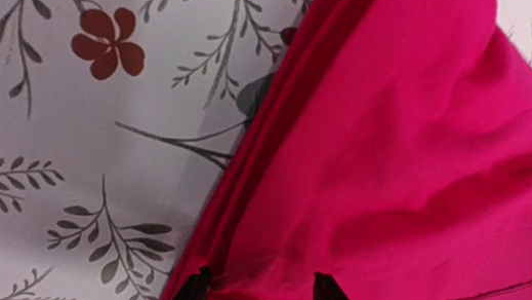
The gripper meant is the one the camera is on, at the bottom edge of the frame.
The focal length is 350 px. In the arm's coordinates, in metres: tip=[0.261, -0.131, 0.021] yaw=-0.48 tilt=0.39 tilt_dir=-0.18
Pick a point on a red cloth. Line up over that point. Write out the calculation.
Red cloth: pixel (409, 166)
Going straight down, the gripper lands at: (245, 261)
Gap right in the image ≈ 0.058 m
Gap up in the image ≈ 0.025 m
Image right, in the arm's axes = (cos(yaw), sin(yaw)) = (cos(-0.48), sin(-0.48)) = (0.887, -0.462)
Image up, in the arm's axes = (-sin(yaw), cos(yaw)) = (0.462, 0.887)
Move = gap right * image right + gap up * image up = 0.058 * (0.887, -0.462) + 0.025 * (0.462, 0.887) = (0.063, -0.005) m
Goal = tip + move = (0.261, -0.131) + (0.063, -0.005) = (0.324, -0.136) m
Distance to move = sqrt(0.063^2 + (-0.005)^2) = 0.063 m
Lined up already (within 0.02 m)? 0.063 >= 0.02, so no
